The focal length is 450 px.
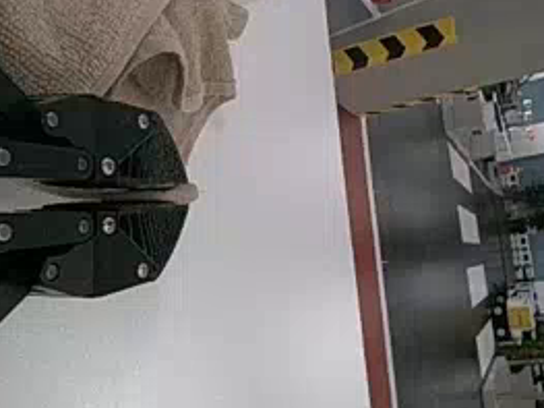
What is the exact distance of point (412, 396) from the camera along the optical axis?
3.18m

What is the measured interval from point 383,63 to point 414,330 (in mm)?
2229

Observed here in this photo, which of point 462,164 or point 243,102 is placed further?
point 462,164

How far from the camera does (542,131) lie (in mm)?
12152

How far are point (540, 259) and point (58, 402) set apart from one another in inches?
609.73

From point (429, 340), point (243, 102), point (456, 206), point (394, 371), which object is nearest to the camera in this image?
point (243, 102)

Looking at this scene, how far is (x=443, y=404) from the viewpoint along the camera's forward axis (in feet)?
12.77

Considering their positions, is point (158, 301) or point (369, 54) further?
point (369, 54)

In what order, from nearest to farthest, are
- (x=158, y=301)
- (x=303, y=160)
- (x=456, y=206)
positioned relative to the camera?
(x=158, y=301)
(x=303, y=160)
(x=456, y=206)

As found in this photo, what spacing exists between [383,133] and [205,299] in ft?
11.16

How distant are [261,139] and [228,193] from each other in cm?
7.3

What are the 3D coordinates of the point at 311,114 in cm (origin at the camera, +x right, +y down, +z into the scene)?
(4.3, -9.5, 47.6)

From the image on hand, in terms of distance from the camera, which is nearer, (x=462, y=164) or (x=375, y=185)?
(x=375, y=185)

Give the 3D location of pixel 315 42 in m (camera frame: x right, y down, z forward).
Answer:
(0.051, -0.187, 0.512)

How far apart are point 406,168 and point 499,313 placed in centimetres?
536.2

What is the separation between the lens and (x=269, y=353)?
13.71 inches

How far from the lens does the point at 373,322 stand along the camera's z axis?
271.6cm

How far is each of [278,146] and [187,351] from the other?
0.20 m

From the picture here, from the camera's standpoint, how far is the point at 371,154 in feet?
10.35

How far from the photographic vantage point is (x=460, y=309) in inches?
205.80

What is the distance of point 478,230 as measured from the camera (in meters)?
7.89

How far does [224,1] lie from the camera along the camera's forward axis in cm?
35.6

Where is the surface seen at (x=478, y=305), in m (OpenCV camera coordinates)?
(3.184, 1.571, 6.578)
